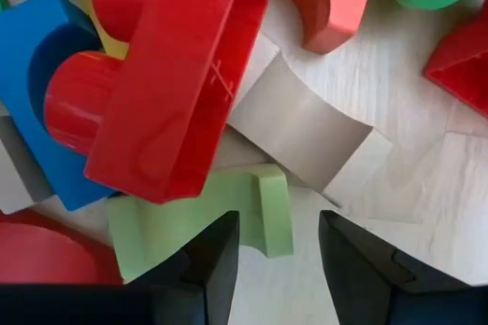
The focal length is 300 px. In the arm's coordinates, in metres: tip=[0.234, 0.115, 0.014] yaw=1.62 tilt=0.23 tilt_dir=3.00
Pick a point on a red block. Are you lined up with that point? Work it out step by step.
Red block: pixel (169, 103)
Spot straight below the gripper: (279, 221)
Gap right in the image ≈ -0.029 m
Gap up in the image ≈ 0.038 m
Image right, in the arm's axes = (cos(yaw), sin(yaw)) = (cos(1.62), sin(1.62)) = (-0.049, 0.999)
Image up, in the arm's axes = (-sin(yaw), cos(yaw)) = (-0.999, -0.049)
Move = gap right × image right + gap up × image up = -0.029 × (-0.049, 0.999) + 0.038 × (-0.999, -0.049) = (-0.037, -0.031) m
Target = tip + move = (0.234, 0.115) + (-0.037, -0.031) = (0.197, 0.084) m
Length of the move = √((-0.037)² + (-0.031)²) = 0.048 m
Lined up (within 0.02 m)? 0.048 ≥ 0.02, so no
